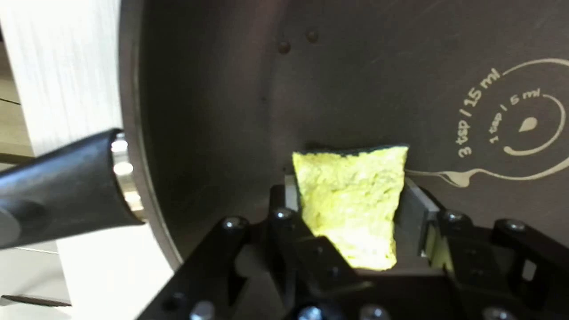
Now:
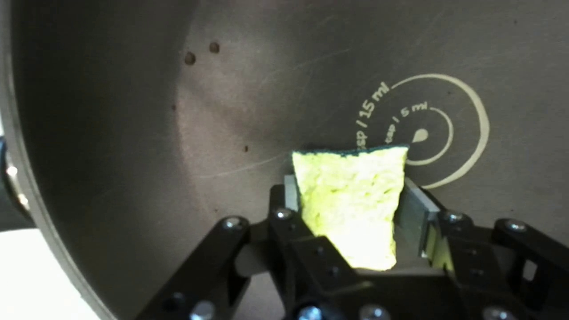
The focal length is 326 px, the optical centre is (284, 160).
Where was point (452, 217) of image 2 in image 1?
on the gripper
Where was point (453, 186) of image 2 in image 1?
[557, 176]
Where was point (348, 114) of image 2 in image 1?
[452, 103]
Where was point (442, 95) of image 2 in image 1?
[558, 80]
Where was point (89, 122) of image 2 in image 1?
[190, 118]
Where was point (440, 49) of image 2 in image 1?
[561, 31]
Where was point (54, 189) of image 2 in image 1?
[164, 186]
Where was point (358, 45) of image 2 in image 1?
[469, 29]
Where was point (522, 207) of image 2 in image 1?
out of view
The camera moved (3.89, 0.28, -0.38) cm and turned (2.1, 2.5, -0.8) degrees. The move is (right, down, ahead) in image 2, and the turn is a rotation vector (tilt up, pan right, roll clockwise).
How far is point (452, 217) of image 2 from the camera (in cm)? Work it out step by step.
Match in image 1: it moves with the camera, so can't triangulate
Estimated depth ≈ 11.9 cm
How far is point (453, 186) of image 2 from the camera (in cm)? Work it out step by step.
Match in image 1: (557, 176)
Lens distortion: small
Without the rotation = (557, 176) rotated by (-2.1, -2.5, 0.8) degrees = (534, 191)
Shift in x = 534 - 453 = 81 px
Pixels from centre = 534 - 284 = 250 px
Depth = (focal length × move right - pixels from centre × move ahead) / shift = (326 × 3.89 - 250 × (-0.38)) / 81 = (1268.14 - (-95)) / 81 = 1363.14 / 81 = 16.8 cm
